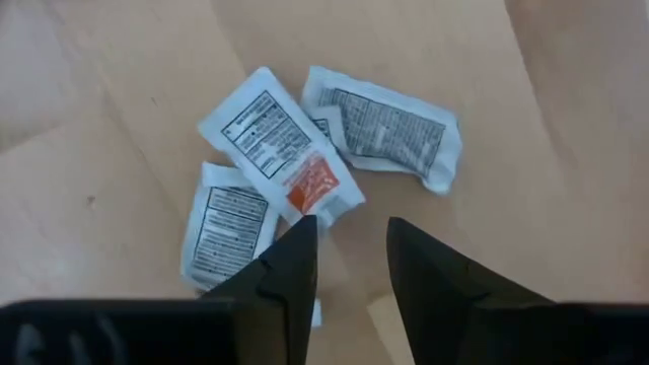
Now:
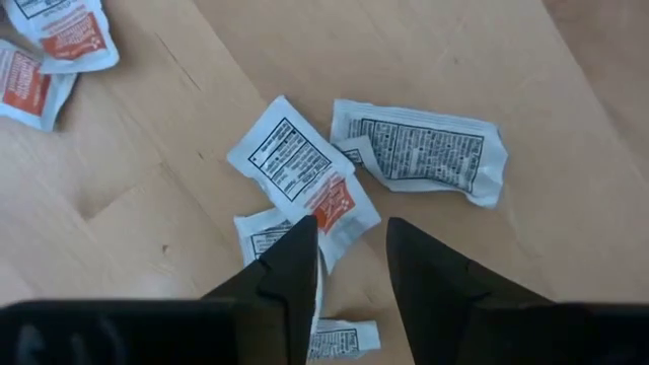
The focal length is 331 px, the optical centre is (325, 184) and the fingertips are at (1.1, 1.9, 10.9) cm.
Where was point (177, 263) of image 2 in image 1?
[105, 219]
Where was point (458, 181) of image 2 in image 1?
[417, 165]
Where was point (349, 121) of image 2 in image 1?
[322, 89]
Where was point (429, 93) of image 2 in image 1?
[399, 74]
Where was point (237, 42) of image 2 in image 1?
out of view
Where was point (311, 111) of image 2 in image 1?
[284, 72]
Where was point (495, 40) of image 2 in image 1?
[464, 37]
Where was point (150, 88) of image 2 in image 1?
[104, 14]
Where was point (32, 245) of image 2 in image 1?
out of view
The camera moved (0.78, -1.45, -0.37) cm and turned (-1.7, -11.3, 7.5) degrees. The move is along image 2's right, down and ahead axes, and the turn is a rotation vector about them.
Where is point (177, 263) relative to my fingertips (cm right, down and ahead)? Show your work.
Same point in image 1: (105, 219)
Lens distortion: small
With the camera's turn undone = (105, 219) rotated by (1.7, 11.3, -7.5) degrees = (195, 228)
Disparity in y = 228 - 263 = -35 px
Pixels from centre = 228 - 184 = 44 px
Depth = (focal length · move down - pixels from centre · move ahead) / disparity = (331 · (-1.45) - 44 · (-0.37)) / (-35) = (-479.95 - (-16.28)) / (-35) = -463.67 / (-35) = 13.2 cm
Right of the camera = (x - centre x) · depth / focal length = (177 - 325) · 13.2 / 331 = -5.9 cm
Down from the camera = (y - centre y) · depth / focal length = (263 - 184) · 13.2 / 331 = 3.2 cm
Offset = (right, down, depth) - fingertips = (-5.9, 3.2, 13.2) - (1.1, 1.9, 10.9) = (-7.0, 1.3, 2.3) cm
Between the fingers? no
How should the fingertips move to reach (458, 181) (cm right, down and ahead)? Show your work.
Same point in image 1: (417, 165)
Lens distortion: small
With the camera's turn undone = (417, 165) rotated by (1.7, 11.3, -7.5) degrees = (488, 136)
Disparity in y = 136 - 181 = -45 px
Pixels from centre = 136 - 184 = -48 px
Depth = (focal length · move down - pixels from centre · move ahead) / disparity = (331 · (-1.45) - (-48) · (-0.37)) / (-45) = (-479.95 - 17.76) / (-45) = -497.71 / (-45) = 11.1 cm
Right of the camera = (x - centre x) · depth / focal length = (458 - 325) · 11.1 / 331 = 4.5 cm
Down from the camera = (y - centre y) · depth / focal length = (181 - 184) · 11.1 / 331 = -0.1 cm
Offset = (right, down, depth) - fingertips = (4.5, -0.1, 11.1) - (1.1, 1.9, 10.9) = (3.4, -2.0, 0.2) cm
Between the fingers? maybe
